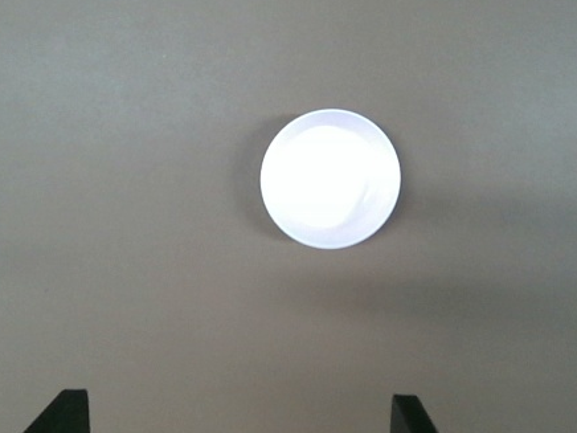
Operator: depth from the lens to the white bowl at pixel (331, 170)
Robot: 48 cm or so.
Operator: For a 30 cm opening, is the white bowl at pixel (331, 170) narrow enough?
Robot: Yes.
